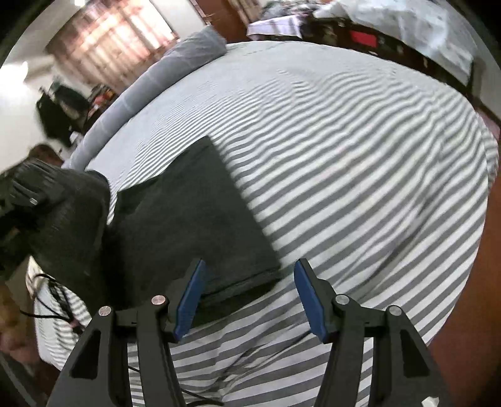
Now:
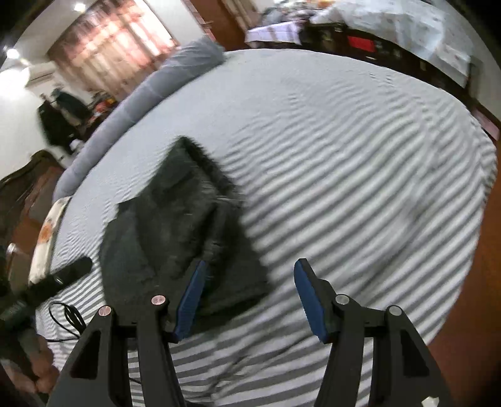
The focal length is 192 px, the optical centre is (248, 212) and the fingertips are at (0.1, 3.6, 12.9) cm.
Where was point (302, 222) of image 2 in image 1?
[313, 205]
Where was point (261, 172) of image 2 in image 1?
[270, 156]
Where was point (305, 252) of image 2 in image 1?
[317, 236]
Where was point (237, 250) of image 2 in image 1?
[246, 237]
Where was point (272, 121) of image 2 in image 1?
[279, 108]
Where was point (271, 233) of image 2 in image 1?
[282, 217]
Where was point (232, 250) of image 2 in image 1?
[241, 234]
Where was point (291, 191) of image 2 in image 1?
[301, 174]
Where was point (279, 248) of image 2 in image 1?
[290, 232]
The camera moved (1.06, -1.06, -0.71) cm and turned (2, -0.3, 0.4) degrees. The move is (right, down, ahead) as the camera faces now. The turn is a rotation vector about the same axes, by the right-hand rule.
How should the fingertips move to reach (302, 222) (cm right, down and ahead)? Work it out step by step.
Match in image 1: (313, 205)
Lens distortion: too large to triangulate
Depth ≈ 18.4 cm
Right of the camera = (x - centre x) · depth / focal length = (302 - 248) · 18.4 / 192 = 5.2 cm
Down from the camera = (y - centre y) · depth / focal length = (222 - 212) · 18.4 / 192 = 1.0 cm
From the fingertips = (right, down, depth) - fingertips = (5.2, 1.0, 18.4) - (0.1, 3.6, 12.9) = (5.1, -2.6, 5.5) cm
Between the fingers? no
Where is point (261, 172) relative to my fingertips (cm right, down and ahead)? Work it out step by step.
Match in image 1: (270, 156)
Lens distortion: small
Without the rotation = (270, 156) rotated by (-2, 0.3, -0.4) degrees = (270, 163)
Parallax in x = 270 - 261 = 9 px, too small to triangulate
Depth ≈ 23.8 cm
Right of the camera = (x - centre x) · depth / focal length = (261 - 248) · 23.8 / 192 = 1.6 cm
Down from the camera = (y - centre y) · depth / focal length = (172 - 212) · 23.8 / 192 = -5.0 cm
From the fingertips = (right, down, depth) - fingertips = (1.6, -5.0, 23.8) - (0.1, 3.6, 12.9) = (1.5, -8.6, 10.9) cm
Between the fingers? no
